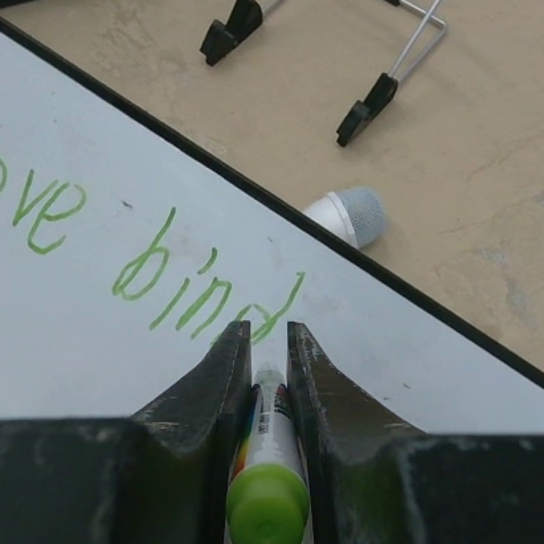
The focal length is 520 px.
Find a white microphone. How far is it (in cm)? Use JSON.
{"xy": [351, 213], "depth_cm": 36.4}
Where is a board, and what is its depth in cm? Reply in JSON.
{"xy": [77, 250], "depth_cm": 24.7}
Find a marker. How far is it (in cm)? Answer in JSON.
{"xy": [269, 494], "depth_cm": 7.5}
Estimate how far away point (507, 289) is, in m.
0.39
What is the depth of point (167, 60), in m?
0.48
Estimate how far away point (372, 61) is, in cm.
47.4
